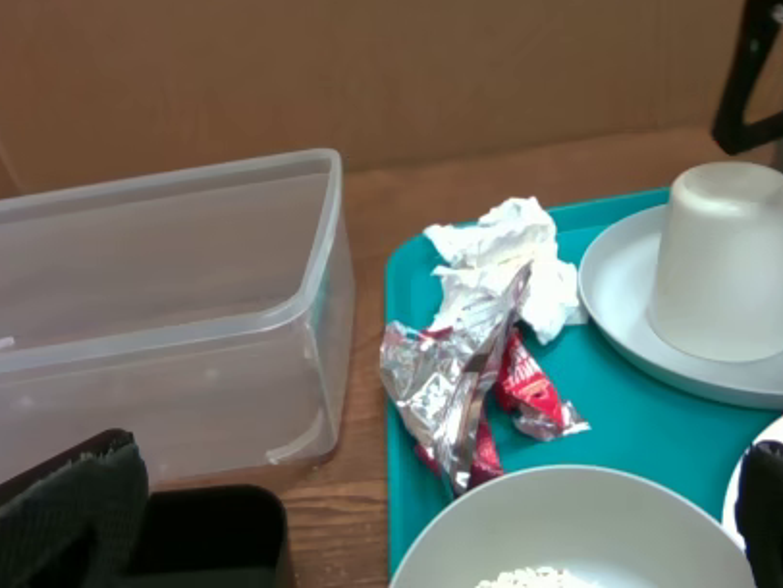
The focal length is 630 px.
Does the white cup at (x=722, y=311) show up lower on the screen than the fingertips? no
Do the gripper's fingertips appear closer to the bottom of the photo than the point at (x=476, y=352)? yes
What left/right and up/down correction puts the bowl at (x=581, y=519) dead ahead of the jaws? right: 51 millimeters; down: 119 millimeters
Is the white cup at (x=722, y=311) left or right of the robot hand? right
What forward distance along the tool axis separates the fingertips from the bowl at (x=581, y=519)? 90 millimeters
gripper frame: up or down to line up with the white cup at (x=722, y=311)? down
